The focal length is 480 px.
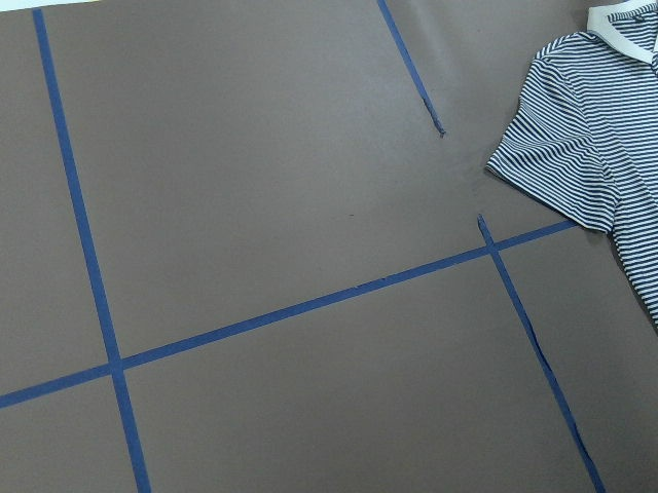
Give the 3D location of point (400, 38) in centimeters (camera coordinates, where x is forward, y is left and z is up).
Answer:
(60.7, -9.0, 26.8)

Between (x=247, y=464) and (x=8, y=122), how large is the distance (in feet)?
1.322

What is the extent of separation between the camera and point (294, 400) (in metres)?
0.444

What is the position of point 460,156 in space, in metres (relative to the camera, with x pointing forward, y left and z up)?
(0.568, -0.155, 0.110)

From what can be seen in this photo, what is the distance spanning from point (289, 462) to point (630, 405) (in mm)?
369

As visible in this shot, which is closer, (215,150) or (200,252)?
(200,252)

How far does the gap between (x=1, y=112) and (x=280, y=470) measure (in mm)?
440

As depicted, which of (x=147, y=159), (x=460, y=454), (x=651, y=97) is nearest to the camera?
(x=460, y=454)

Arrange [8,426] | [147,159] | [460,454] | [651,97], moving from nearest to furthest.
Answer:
[8,426] < [460,454] < [147,159] < [651,97]

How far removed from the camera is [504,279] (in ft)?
1.732

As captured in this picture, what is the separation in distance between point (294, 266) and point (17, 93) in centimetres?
33.1

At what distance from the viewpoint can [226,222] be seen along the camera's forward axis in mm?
484

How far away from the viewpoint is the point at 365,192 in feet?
1.730

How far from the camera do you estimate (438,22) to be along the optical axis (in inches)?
24.77

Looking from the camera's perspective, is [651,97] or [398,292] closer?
[398,292]

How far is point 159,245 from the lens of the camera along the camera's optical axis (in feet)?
1.520

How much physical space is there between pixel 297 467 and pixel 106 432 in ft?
0.547

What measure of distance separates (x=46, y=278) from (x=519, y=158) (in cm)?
52.7

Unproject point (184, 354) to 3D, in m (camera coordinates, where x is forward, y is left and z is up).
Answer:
(0.437, 0.132, -0.097)

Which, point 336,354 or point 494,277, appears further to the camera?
point 494,277

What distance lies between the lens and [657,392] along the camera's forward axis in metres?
0.521

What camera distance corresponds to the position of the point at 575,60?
0.651m

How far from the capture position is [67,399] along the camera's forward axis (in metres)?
0.407
